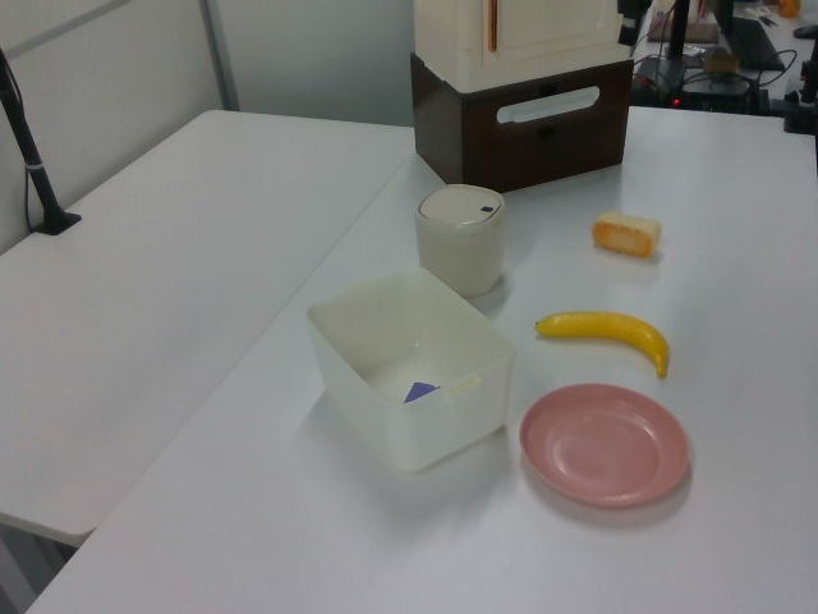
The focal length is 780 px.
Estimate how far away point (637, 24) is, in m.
1.021
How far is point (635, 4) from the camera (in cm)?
97.3
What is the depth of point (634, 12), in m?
0.987
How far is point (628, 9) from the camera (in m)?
0.994
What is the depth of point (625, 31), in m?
1.026
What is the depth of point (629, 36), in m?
1.027
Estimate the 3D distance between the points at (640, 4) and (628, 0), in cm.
3.5
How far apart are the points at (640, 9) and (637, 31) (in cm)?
3.1
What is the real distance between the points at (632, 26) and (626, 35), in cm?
1.4
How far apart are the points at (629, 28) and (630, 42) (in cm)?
1.9
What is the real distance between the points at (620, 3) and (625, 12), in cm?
1.8
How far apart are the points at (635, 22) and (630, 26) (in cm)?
0.9
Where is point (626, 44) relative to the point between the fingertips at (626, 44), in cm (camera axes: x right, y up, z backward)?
-0.2, -0.2, 0.7
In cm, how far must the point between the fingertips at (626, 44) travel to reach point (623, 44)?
0.8
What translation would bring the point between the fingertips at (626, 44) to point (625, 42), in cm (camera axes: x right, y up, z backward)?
-0.4, -0.1, 0.7
